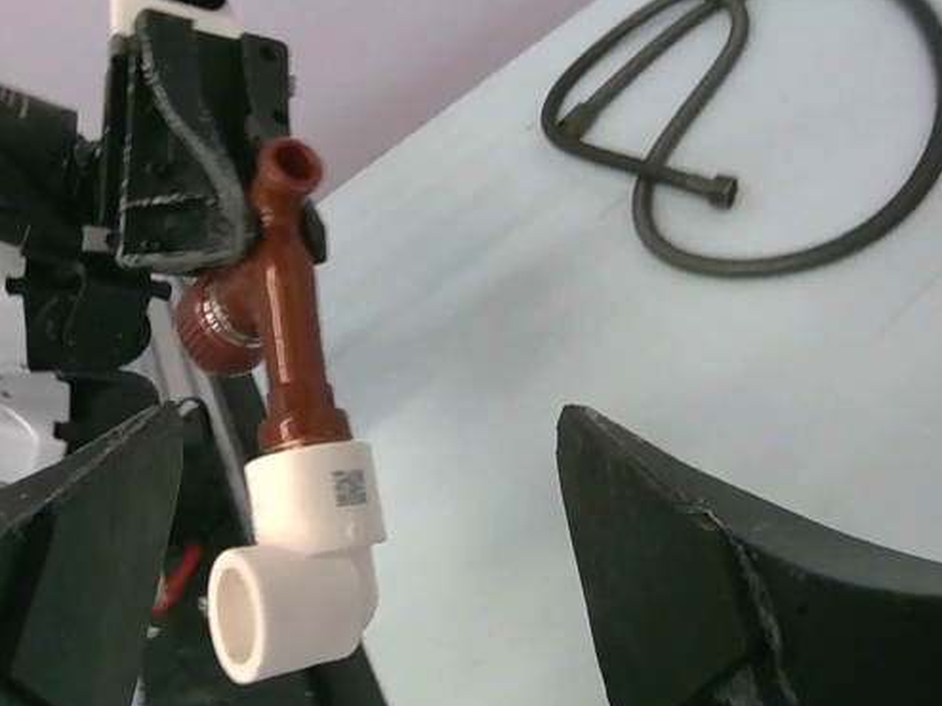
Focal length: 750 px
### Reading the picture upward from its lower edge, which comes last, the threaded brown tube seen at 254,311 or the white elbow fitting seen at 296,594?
the threaded brown tube

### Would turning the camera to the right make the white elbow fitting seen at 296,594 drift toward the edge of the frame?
yes

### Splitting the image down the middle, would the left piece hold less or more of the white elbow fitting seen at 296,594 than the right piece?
more

